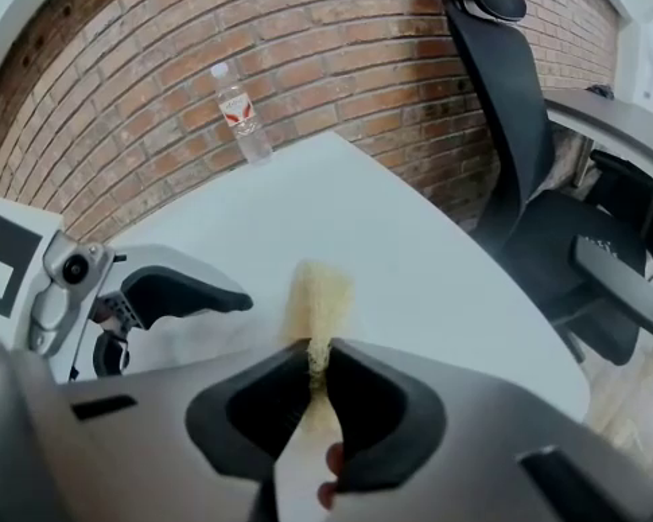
Which has the larger distance to the camera, point <195, 191> or point <349, 265>? Answer in JSON. -> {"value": "point <195, 191>"}
Work out how far point <500, 316> is from the camera's viewpoint. Report lengths in cm. Answer in JSON. -> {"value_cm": 11.4}
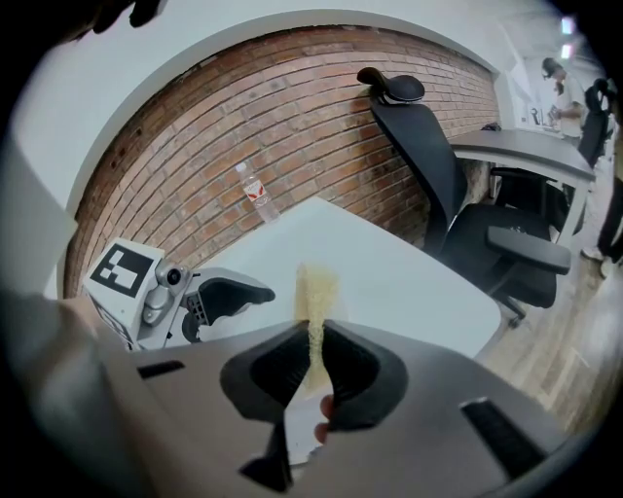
Which has the larger distance to the camera, point <211, 223> or point <427, 212>? Answer in JSON. -> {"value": "point <427, 212>"}
Work out how far point <194, 290> is from the camera's viewpoint. Report lengths in cm. Answer in JSON. -> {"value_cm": 13.6}
